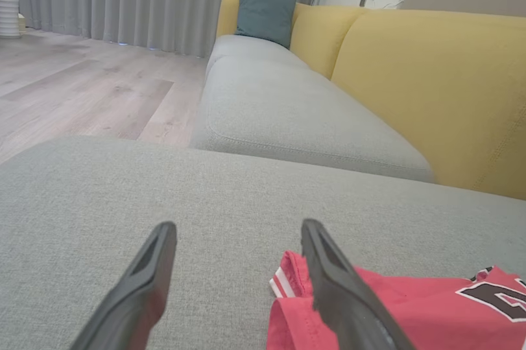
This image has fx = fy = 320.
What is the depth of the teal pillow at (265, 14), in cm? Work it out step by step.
Actual size ~ 44.0 cm
Edge pixels: (238, 10), (292, 18)
Size in the image = sqrt((292 - 238)**2 + (18 - 10)**2) = 55 px
Depth = focal length * actual size / size in the image = 320 * 44.0 / 55 = 256.0 cm
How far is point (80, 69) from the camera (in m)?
2.202
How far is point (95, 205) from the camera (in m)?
0.316
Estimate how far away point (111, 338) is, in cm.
6.3
